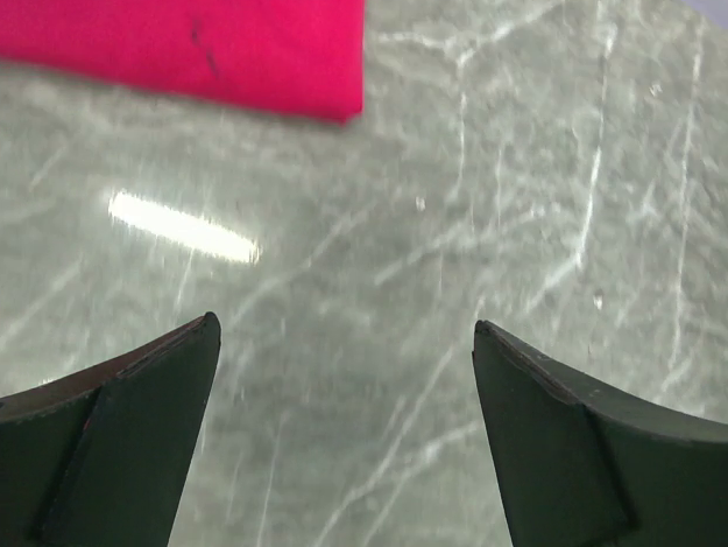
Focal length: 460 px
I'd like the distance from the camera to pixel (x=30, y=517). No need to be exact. 7 cm
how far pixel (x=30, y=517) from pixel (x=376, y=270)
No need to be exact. 26 cm
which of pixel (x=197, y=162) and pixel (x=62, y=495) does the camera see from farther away pixel (x=197, y=162)
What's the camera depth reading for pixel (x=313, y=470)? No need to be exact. 31 cm
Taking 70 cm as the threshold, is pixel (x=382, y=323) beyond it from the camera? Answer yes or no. no
